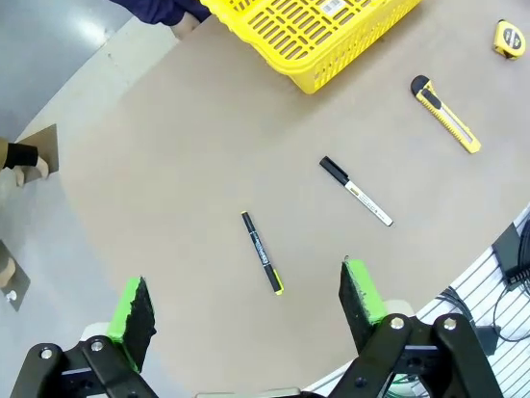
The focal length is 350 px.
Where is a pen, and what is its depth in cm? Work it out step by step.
Location: (261, 252)
Endpoints: (244, 212), (281, 294)
Apparent size = sqrt((281 - 244)^2 + (294 - 212)^2) = 90 px
True size: about 13.5 cm
Distance = focal length * true size / apparent size = 350 * 13.5 / 90 = 52.5 cm
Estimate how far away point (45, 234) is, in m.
1.748
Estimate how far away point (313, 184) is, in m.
0.501
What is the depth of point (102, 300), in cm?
159.5
